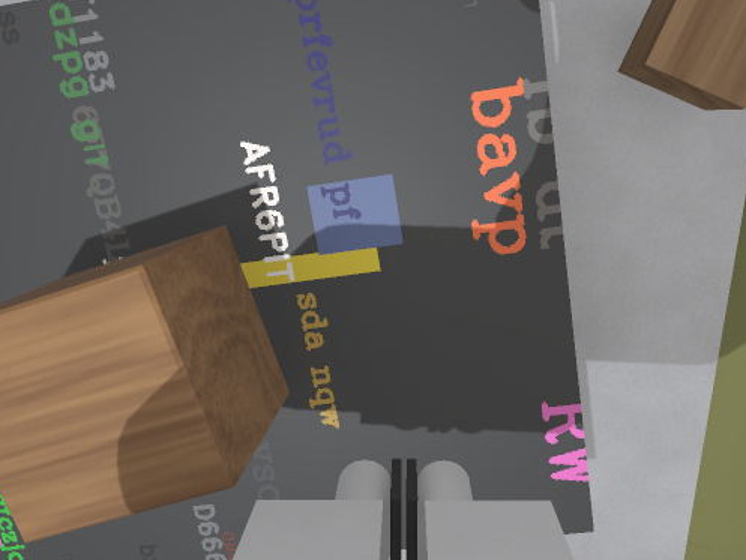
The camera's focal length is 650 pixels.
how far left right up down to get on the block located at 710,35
6.4 cm right / 8.9 cm up.
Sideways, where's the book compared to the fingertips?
5.7 cm left.
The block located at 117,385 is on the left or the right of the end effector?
Left.
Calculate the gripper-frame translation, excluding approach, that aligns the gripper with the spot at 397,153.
0.2 cm left / 6.5 cm up.
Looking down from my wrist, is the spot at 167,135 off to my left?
Yes.
